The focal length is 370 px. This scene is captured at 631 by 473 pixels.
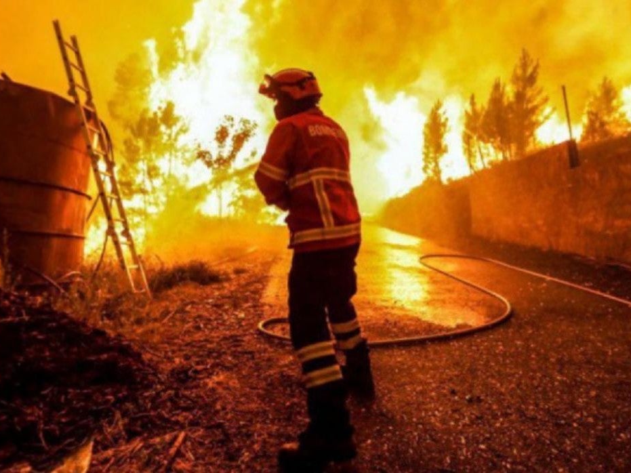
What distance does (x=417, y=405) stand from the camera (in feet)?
8.22

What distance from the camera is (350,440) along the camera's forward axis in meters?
1.91

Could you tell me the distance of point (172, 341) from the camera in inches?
151

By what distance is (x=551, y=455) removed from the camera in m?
1.95

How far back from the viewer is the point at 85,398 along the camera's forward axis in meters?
2.33

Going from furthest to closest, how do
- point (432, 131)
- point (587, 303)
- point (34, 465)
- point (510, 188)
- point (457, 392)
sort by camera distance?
1. point (432, 131)
2. point (510, 188)
3. point (587, 303)
4. point (457, 392)
5. point (34, 465)

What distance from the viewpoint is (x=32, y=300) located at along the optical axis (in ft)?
9.52

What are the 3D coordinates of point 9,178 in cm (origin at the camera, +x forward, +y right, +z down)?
(447, -366, -69)

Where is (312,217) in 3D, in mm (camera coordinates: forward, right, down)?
(2205, -15, -114)

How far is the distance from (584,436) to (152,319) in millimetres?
4241

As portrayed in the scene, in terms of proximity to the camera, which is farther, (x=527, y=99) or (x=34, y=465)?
(x=527, y=99)

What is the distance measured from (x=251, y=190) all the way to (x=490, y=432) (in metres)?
22.9

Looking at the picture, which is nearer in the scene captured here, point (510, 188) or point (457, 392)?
point (457, 392)

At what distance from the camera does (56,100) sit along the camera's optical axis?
5.03m

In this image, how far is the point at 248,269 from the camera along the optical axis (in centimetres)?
892

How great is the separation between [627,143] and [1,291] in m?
28.4

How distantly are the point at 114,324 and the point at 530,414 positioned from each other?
403cm

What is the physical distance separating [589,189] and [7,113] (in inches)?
402

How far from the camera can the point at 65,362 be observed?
97.2 inches

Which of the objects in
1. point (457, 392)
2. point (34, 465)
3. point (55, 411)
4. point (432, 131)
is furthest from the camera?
point (432, 131)

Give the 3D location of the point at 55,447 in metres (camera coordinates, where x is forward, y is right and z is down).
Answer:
(1.96, -1.37, 1.11)

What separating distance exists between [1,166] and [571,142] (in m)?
10.7

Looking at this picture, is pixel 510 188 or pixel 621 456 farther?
pixel 510 188
